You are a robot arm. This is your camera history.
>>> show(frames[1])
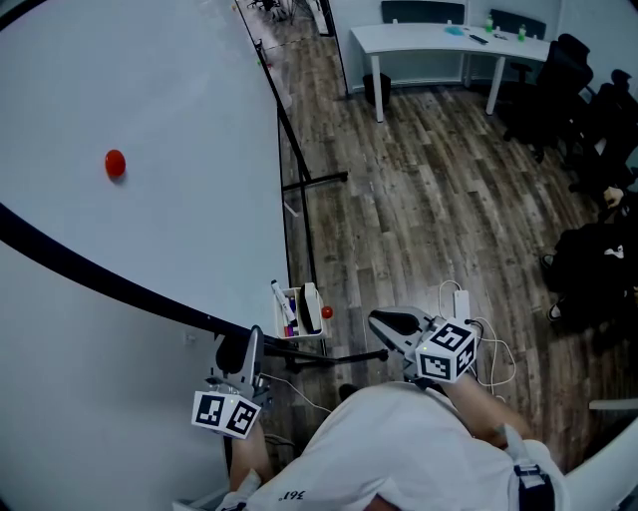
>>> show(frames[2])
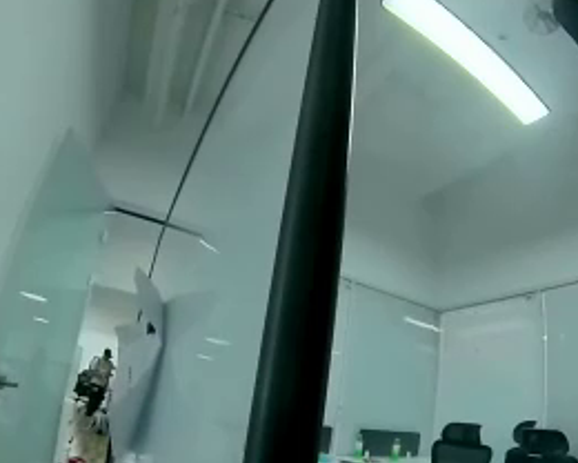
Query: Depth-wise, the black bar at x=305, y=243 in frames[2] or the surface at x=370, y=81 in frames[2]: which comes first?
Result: black bar at x=305, y=243 in frames[2]
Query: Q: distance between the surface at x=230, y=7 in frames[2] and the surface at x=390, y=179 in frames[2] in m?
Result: 2.32
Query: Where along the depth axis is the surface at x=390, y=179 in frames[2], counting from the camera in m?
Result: 3.69
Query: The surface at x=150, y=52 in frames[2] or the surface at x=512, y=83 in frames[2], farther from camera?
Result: surface at x=150, y=52 in frames[2]
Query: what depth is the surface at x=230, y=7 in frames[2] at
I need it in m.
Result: 2.18
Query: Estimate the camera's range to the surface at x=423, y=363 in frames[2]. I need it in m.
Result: 3.10
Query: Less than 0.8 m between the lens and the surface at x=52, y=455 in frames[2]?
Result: no
